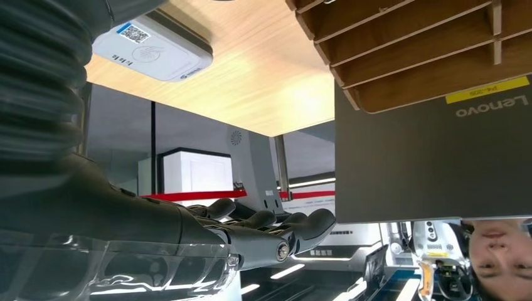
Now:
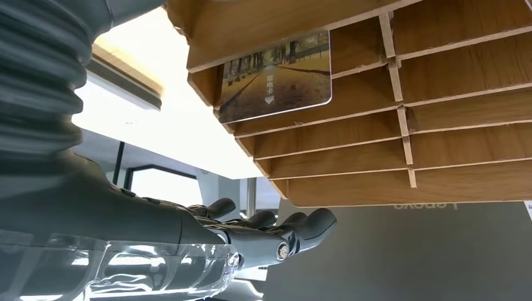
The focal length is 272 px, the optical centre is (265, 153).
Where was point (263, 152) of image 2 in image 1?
[341, 56]
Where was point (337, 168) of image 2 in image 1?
[415, 59]
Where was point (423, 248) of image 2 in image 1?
[494, 146]
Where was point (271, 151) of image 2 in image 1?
[349, 53]
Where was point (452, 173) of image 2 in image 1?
out of view
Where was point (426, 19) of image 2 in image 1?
out of view
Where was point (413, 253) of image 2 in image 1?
[484, 152]
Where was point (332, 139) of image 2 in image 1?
[413, 24]
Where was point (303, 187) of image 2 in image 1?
[375, 93]
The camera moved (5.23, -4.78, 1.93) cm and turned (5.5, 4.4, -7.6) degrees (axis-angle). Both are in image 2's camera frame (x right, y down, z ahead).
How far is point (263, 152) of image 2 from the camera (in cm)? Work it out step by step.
Same point in image 1: (341, 56)
Lens distortion: small
Without the rotation = (341, 56) rotated by (-5.5, -4.4, 7.6) degrees = (327, 95)
Shift in x = 327 - 263 = 64 px
Pixels from centre = 327 - 265 = 62 px
Depth = (focal length * move right - pixels from centre * move ahead) / shift = (272 * 5.23 - 62 * 1.93) / 64 = (1422.56 - 119.66) / 64 = 1302.9 / 64 = 20.4 cm
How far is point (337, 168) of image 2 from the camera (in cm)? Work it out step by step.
Same point in image 1: (415, 59)
Lens distortion: small
Without the rotation = (415, 59) rotated by (-5.5, -4.4, 7.6) degrees = (394, 108)
Shift in y = 108 - 168 = -60 px
Pixels from centre = 108 - 153 = -45 px
Depth = (focal length * move down - pixels from centre * move ahead) / shift = (272 * (-4.78) - (-45) * 1.93) / (-60) = (-1300.16 - (-86.85)) / (-60) = -1213.31 / (-60) = 20.2 cm
